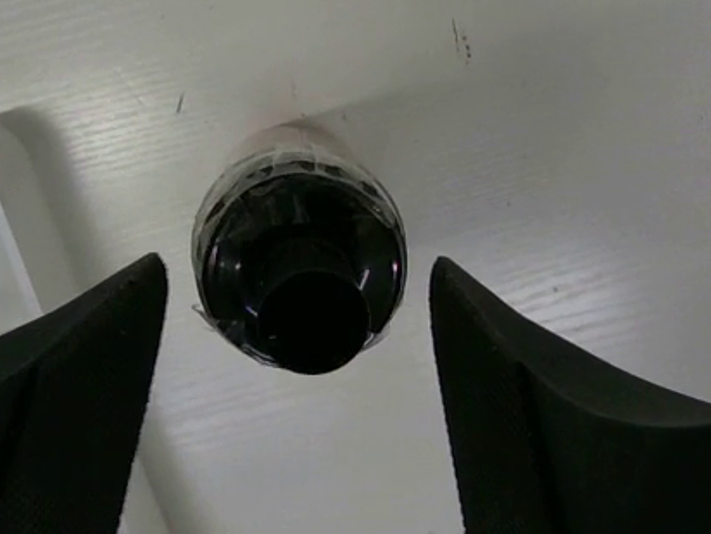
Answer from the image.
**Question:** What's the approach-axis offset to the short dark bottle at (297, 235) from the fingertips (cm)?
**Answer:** 1.6

